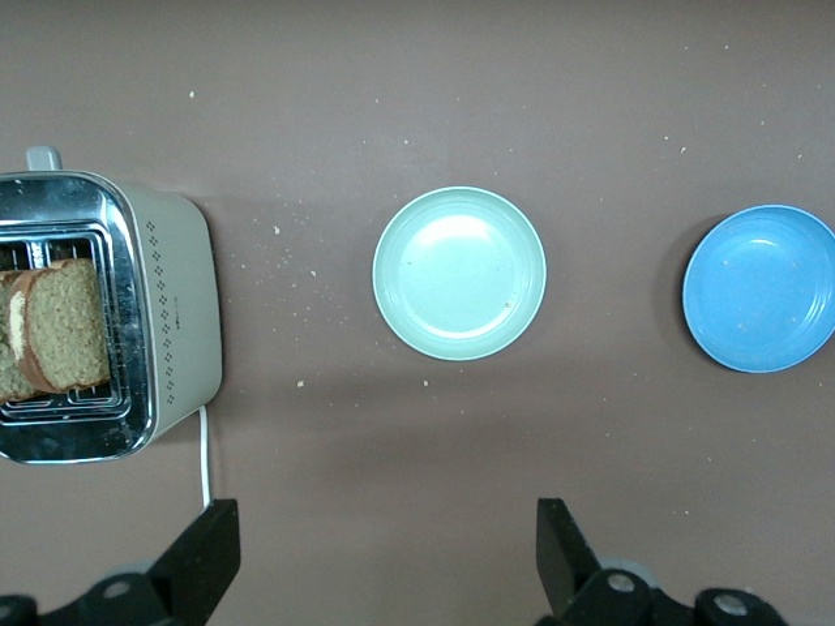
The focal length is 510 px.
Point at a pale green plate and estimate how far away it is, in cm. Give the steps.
Pixel: (459, 273)
Opposite edges: (372, 273), (546, 273)
Span in the image = 546 - 372 = 174 px
True span ~ 20.1 cm
Depth = focal length * true span / span in the image = 510 * 20.1 / 174 = 58.9 cm
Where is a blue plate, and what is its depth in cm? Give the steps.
Pixel: (761, 288)
Opposite edges: (758, 206), (758, 372)
Span in the image = 372 - 206 = 166 px
True span ~ 19.7 cm
Depth = focal length * true span / span in the image = 510 * 19.7 / 166 = 60.5 cm
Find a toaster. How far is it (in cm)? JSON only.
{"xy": [176, 313], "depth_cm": 48.0}
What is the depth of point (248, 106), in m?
0.58
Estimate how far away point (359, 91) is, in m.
0.58
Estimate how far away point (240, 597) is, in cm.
65.1
